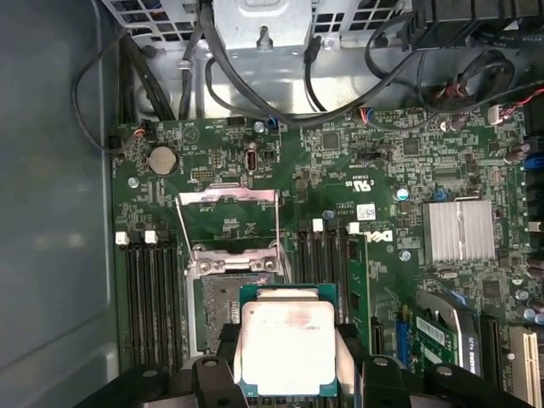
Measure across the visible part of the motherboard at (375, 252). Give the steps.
Physical size ≈ 30.1 cm
Edge pixels: (116, 256), (532, 251)
Apparent size = √((532 − 116)² + (256 − 251)²) = 416 px
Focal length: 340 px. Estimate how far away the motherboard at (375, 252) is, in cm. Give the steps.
Depth = focal length × physical size / apparent size = 340 × 30.1 / 416 = 24.6 cm
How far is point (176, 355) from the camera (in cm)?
24.1
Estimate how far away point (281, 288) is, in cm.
16.3
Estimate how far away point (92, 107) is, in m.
0.230
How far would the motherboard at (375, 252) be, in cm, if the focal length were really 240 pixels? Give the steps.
Depth = focal length × physical size / apparent size = 240 × 30.1 / 416 = 17.4 cm
